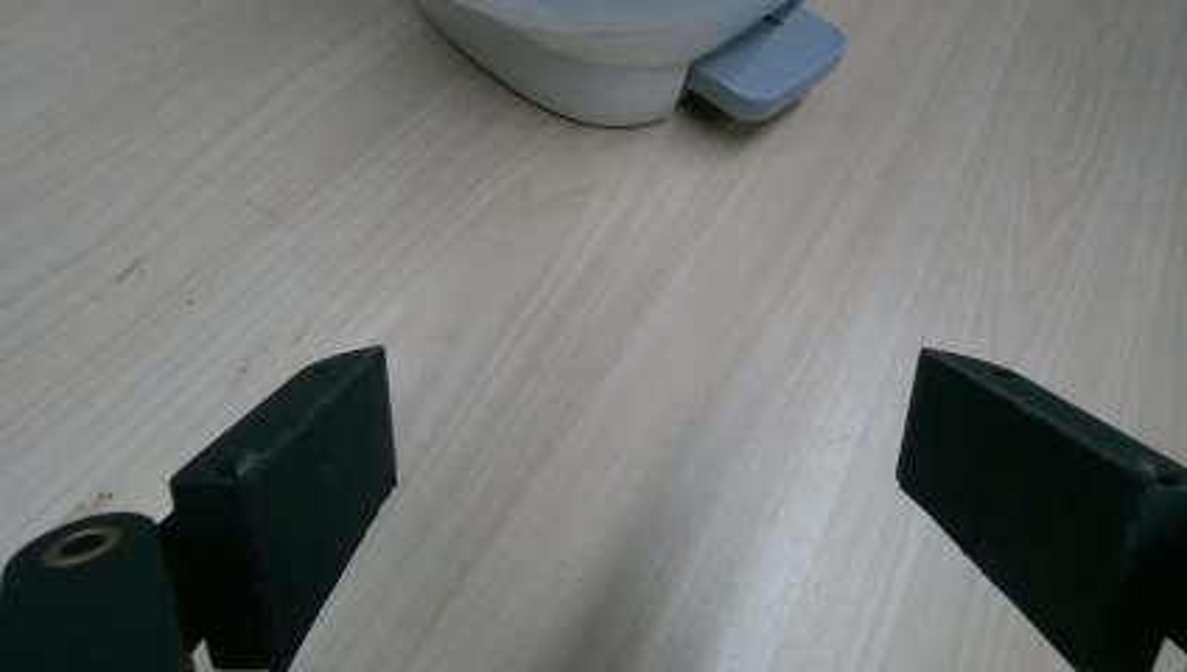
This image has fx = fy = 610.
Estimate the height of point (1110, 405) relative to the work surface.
roughly 0.0 inches
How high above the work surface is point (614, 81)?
roughly 1.0 inches
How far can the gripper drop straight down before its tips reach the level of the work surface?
roughly 3.1 inches
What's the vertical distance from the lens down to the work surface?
roughly 7.1 inches
